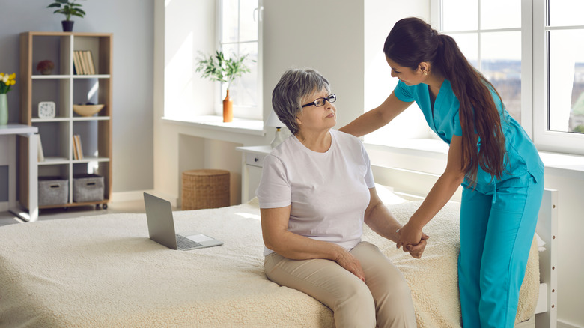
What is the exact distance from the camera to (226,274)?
1934mm

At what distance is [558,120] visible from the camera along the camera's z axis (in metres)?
2.91

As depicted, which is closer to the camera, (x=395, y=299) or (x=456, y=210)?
(x=395, y=299)

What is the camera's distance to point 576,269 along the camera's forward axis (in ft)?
8.16

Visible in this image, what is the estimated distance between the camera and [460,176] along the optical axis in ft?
6.00

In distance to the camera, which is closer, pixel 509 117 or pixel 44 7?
pixel 509 117

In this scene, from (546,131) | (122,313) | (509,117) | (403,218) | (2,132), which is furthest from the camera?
(2,132)

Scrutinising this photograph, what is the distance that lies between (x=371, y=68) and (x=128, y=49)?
3000 millimetres

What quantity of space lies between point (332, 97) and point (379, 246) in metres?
0.66

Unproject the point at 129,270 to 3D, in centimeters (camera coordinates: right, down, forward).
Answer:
(-53, 35, 196)

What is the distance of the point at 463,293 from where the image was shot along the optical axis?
203 cm

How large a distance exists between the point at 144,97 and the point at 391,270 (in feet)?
14.4

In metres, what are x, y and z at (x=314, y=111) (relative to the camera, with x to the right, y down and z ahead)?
(0.07, -0.16, 1.86)

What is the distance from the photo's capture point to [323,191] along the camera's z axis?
1832mm

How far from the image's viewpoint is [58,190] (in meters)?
5.09

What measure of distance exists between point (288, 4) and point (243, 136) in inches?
42.4

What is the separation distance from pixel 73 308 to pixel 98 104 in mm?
4081

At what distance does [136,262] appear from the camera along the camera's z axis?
2047 mm

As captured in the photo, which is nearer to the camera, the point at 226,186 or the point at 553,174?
the point at 553,174

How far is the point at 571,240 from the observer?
2494 mm

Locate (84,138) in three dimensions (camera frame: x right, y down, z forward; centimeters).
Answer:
(-189, -24, 552)

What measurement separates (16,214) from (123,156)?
43.3 inches

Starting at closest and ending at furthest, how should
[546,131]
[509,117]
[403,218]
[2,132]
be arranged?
[509,117] → [403,218] → [546,131] → [2,132]
